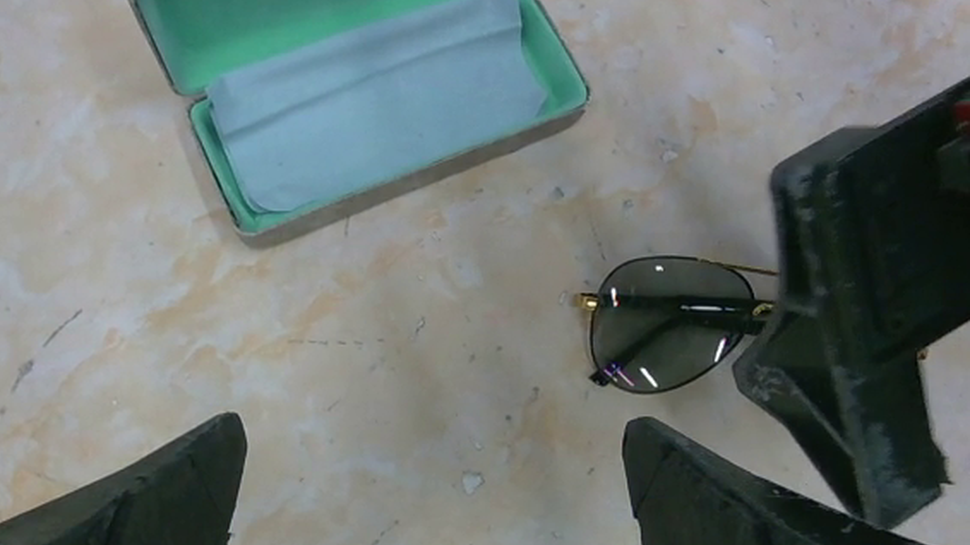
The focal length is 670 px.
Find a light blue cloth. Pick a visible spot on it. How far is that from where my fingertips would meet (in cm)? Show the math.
Where the fingertips would meet: pixel (434, 435), depth ≈ 14.9 cm
Light blue cloth: pixel (324, 120), depth ≈ 28.0 cm
Forward = object depth - fingertip depth = 28.0 - 14.9 = 13.1 cm
Right of the fingertips ≈ -4.5 cm
Down from the fingertips ≈ -11.5 cm
Distance = √(forward² + right² + down²) = √(13.1² + (-4.5)² + (-11.5)²) = 18.0 cm
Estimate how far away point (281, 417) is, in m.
0.260
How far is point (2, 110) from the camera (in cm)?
27.7
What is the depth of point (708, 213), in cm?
29.5
